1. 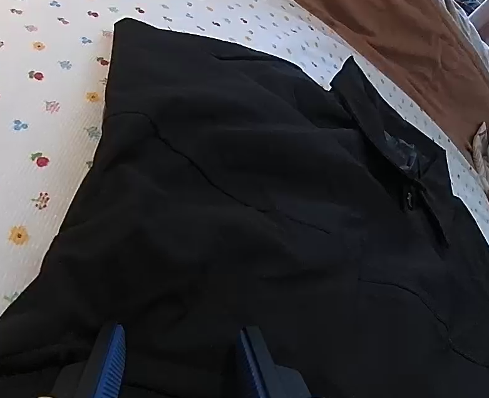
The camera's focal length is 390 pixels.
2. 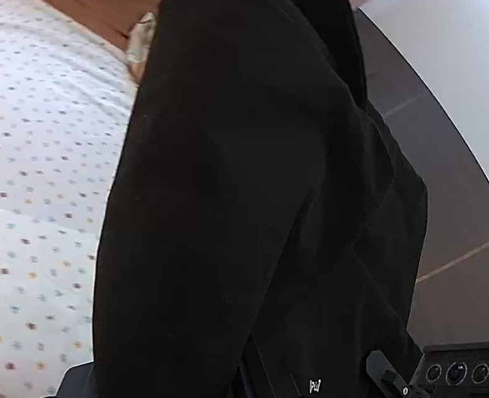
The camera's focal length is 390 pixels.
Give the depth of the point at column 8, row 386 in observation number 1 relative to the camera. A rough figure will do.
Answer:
0.08m
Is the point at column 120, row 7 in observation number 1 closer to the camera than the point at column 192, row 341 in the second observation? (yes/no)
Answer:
no
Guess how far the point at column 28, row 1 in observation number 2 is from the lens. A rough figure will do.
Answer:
0.52m
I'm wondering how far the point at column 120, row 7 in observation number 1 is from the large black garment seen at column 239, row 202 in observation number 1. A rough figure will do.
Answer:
0.17m
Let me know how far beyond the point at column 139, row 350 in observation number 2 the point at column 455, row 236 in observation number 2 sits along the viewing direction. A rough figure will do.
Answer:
1.28m
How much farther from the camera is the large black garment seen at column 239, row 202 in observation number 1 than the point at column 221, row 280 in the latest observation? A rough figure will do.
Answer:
0.06m
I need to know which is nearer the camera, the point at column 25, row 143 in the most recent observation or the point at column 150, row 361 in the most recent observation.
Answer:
the point at column 150, row 361 in the most recent observation
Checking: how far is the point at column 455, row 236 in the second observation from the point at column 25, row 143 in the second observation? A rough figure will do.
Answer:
1.47m
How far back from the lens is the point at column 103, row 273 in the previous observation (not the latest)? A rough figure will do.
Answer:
0.10m
